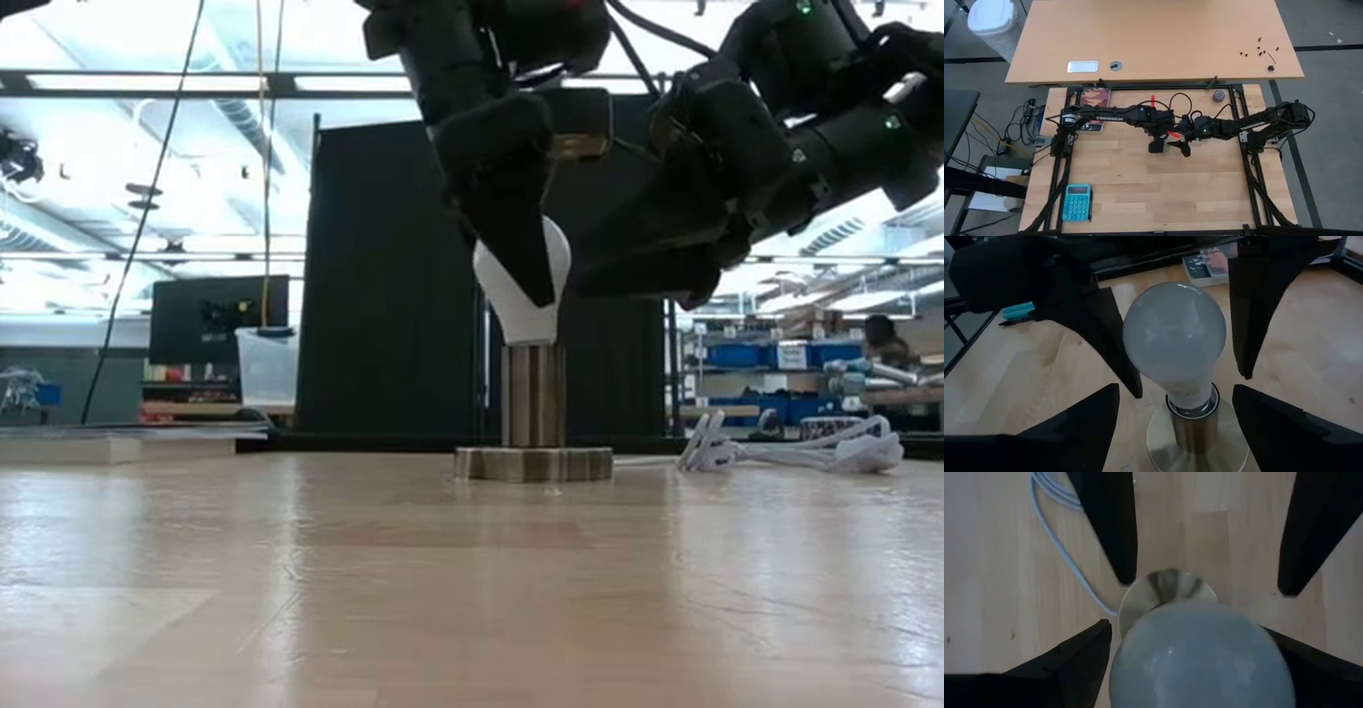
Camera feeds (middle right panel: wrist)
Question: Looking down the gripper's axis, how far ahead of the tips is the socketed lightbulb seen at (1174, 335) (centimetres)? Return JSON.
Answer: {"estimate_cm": 0.8}

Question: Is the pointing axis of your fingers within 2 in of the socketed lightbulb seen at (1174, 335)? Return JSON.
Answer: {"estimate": true}

